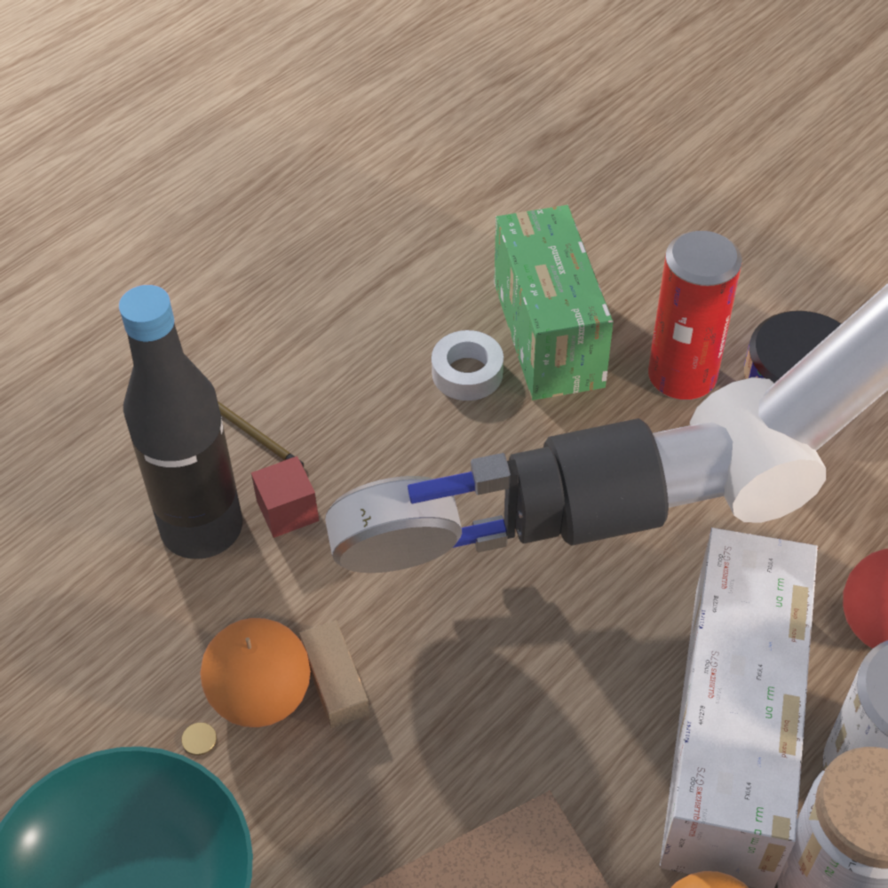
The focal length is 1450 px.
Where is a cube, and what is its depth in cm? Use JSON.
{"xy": [285, 496], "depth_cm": 101.1}
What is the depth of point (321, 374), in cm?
112.5
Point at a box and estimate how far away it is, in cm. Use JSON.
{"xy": [742, 710], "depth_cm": 86.0}
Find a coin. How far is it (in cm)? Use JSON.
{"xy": [199, 739], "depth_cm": 93.5}
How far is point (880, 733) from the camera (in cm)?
82.2
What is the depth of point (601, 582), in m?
1.007
